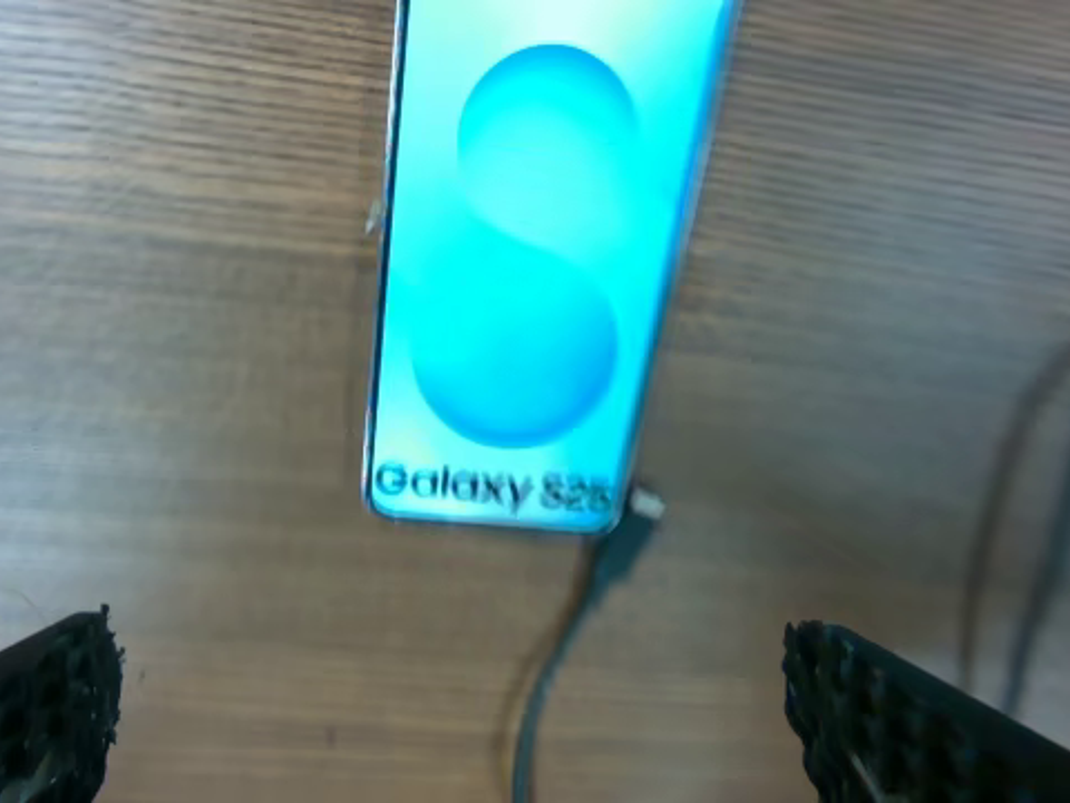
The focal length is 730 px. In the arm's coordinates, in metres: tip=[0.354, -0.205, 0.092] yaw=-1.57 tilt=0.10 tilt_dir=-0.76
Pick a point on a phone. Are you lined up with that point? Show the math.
Phone: pixel (551, 90)
Where the gripper would land: (437, 398)
Offset right in the image ≈ 0.025 m
Offset up in the image ≈ 0.072 m
Image right, in the arm's axes = (cos(yaw), sin(yaw)) = (cos(-1.57), sin(-1.57)) = (0.001, -1.000)
Image up, in the arm's axes = (-sin(yaw), cos(yaw)) = (1.000, 0.001)
Move = offset right · image right + offset up · image up = 0.025 · (0.001, -1.000) + 0.072 · (1.000, 0.001) = (0.072, -0.025) m
Goal = tip + move = (0.354, -0.205) + (0.072, -0.025) = (0.426, -0.230) m
Distance to move = √(0.072² + (-0.025)²) = 0.076 m
Lined up (within 0.02 m)? 0.076 ≥ 0.02, so no
